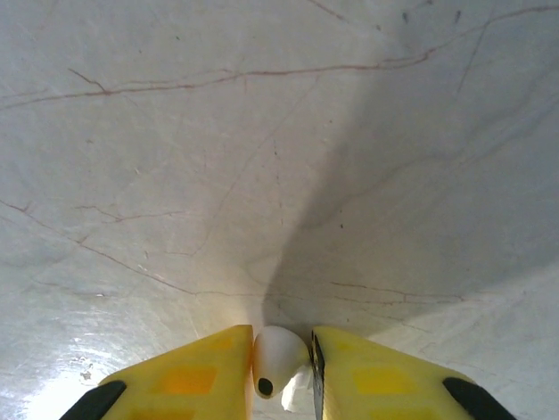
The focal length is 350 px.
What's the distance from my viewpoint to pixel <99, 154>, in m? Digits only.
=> 0.075
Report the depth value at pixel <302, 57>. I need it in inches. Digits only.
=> 2.4
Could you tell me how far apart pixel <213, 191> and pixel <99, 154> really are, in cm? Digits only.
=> 2.6
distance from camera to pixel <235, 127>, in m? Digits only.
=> 0.069
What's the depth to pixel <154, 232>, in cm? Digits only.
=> 8.3
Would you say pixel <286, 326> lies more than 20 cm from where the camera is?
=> no
